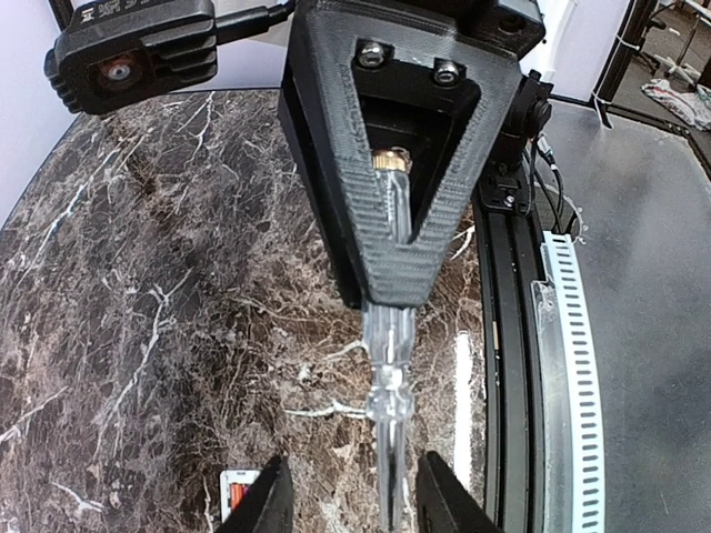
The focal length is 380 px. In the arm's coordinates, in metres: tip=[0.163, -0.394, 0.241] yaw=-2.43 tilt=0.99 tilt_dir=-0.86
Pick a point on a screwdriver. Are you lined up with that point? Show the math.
Screwdriver: pixel (390, 376)
Where the gripper would land if lowered straight down: (351, 482)
Offset right in the image ≈ 0.009 m
Offset up in the image ≈ 0.023 m
Image right, in the arm's axes = (cos(yaw), sin(yaw)) = (cos(-2.43), sin(-2.43)) = (-0.757, -0.653)
Image up, in the arm's axes = (-sin(yaw), cos(yaw)) = (0.653, -0.757)
Move = offset right × image right + offset up × image up = 0.009 × (-0.757, -0.653) + 0.023 × (0.653, -0.757) = (0.008, -0.023) m
New position = tip + move = (0.163, -0.394) + (0.008, -0.023) = (0.171, -0.417) m
Length of the move = √(0.008² + (-0.023)²) = 0.024 m
Lined up (within 0.02 m)? 0.024 ≥ 0.02, so no
